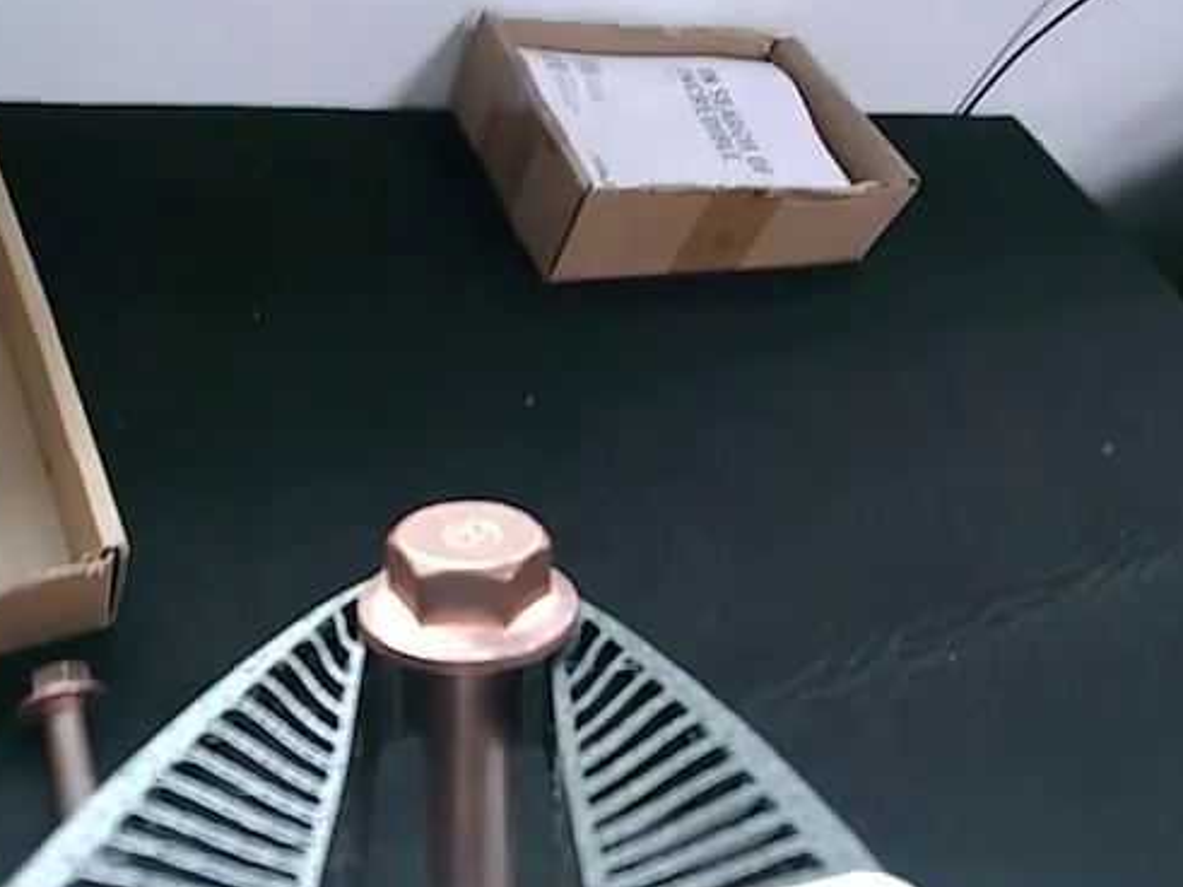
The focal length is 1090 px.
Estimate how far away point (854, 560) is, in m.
0.440
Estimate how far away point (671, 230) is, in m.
0.497
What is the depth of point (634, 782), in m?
0.094
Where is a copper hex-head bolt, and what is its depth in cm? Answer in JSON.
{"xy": [471, 603], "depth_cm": 11.1}
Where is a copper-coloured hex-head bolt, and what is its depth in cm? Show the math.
Location: (63, 683)
Opposite edges: (55, 793), (65, 661)
Apparent size = √((65 - 55)² + (793 - 661)²) = 132 px
True size ≈ 3.3 cm
Distance = focal length × true size / apparent size = 1090 × 3.3 / 132 = 27.2 cm
